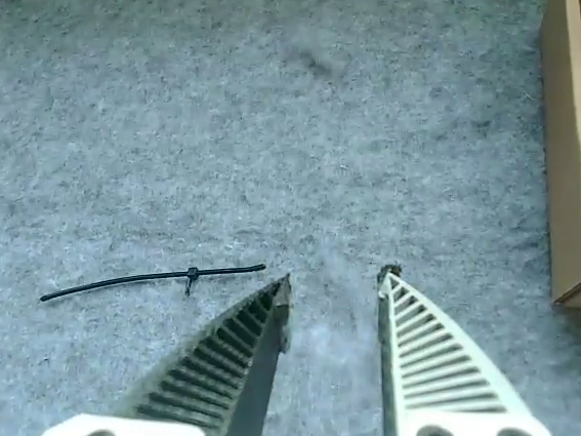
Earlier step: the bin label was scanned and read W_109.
**The grey carpet @ 283,101 is it farther from camera than the point at 84,380? (yes/no)**
Yes

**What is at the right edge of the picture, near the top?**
Part of a brown box, likely cardboard

**Is the point at 152,82 at a shallower depth than the point at 171,434? (yes/no)**
No

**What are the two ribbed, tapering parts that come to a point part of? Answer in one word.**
Gripper

**Estimate the distance between the camera and the point at 500,83. Measure in centimeters.**
23.0

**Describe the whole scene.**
A gripper with two ribbed, tapering fingers reaches in from the bottom over a grey, felt-like surface. A thin black strip with a small knot or tie on it lies to the left, and part of a brown box shows at the right edge. The gripper's fingers are apart with nothing held between them.

**Of the point at 338,404 and the point at 40,343, which has the smaller depth?**
point at 338,404

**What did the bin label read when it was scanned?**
W_109

